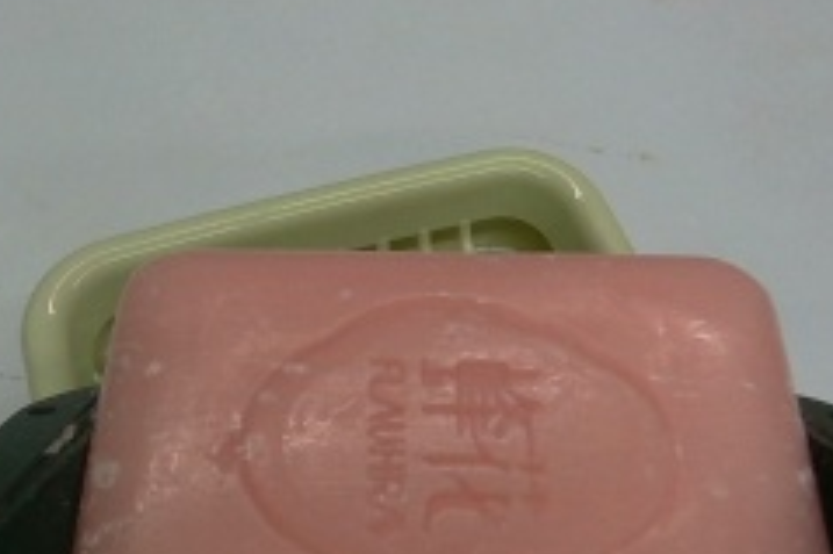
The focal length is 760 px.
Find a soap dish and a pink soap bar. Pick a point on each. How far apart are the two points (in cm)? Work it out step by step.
Soap dish: pixel (493, 200), depth ≈ 16.7 cm
Pink soap bar: pixel (451, 510), depth ≈ 7.2 cm
Gap in the image plane ≈ 5.7 cm
Depth gap = 16.7 − 7.2 = 9.5 cm
Total distance = √(gap in the image plane² + depth gap²) = √(5.7² + 9.5²) = 11.1 cm
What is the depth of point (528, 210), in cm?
16.8
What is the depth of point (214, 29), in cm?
22.2
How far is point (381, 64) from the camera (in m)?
0.219
